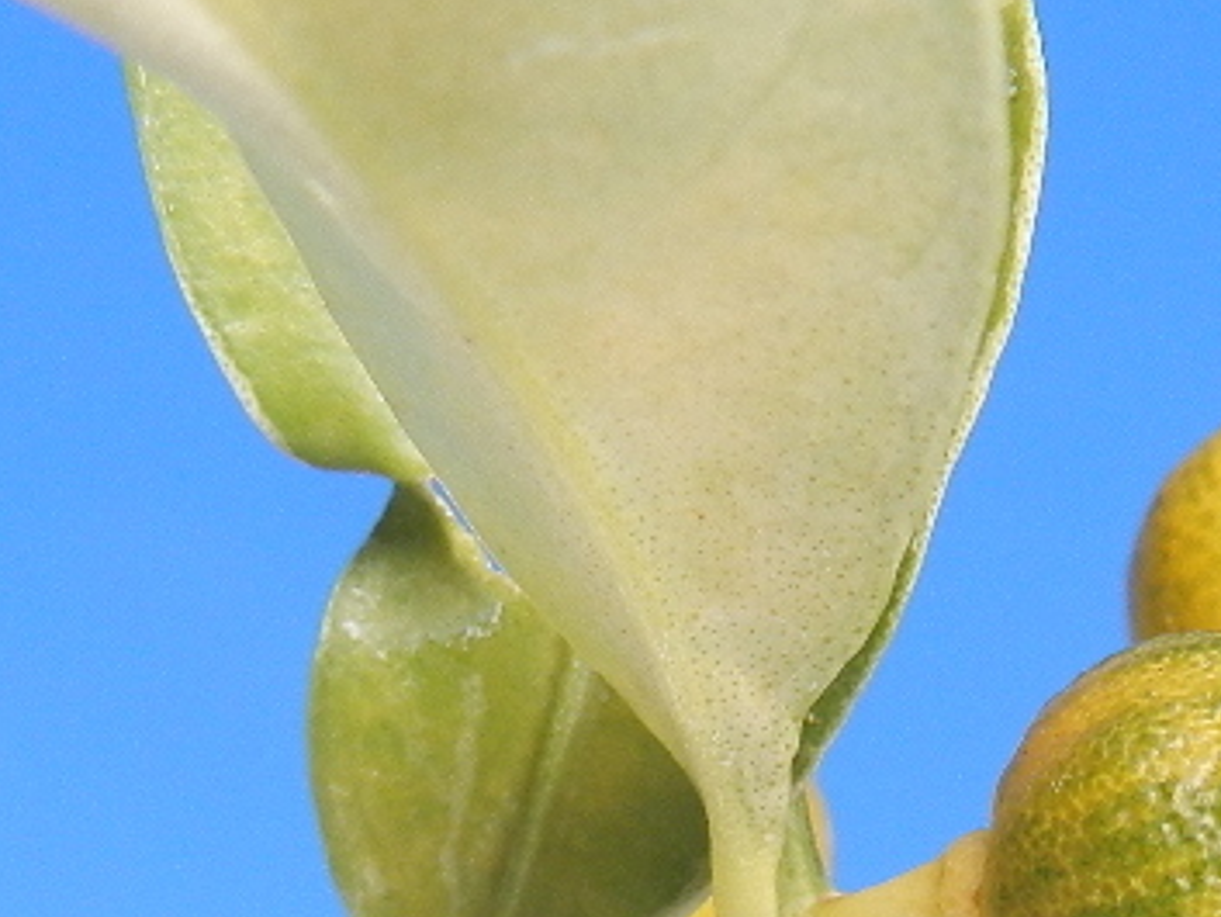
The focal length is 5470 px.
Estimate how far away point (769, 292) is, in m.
0.16
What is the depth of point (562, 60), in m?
0.15
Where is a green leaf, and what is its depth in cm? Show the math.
Position in the image: (994, 330)
Endpoints: (818, 763), (1039, 5)
Size in the image = √((1039 − 818)² + (763 − 5)²) = 790 px
Physical size ≈ 2.6 cm
Depth = focal length × physical size / size in the image = 5470 × 2.6 / 790 = 18.0 cm
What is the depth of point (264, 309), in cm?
20.5
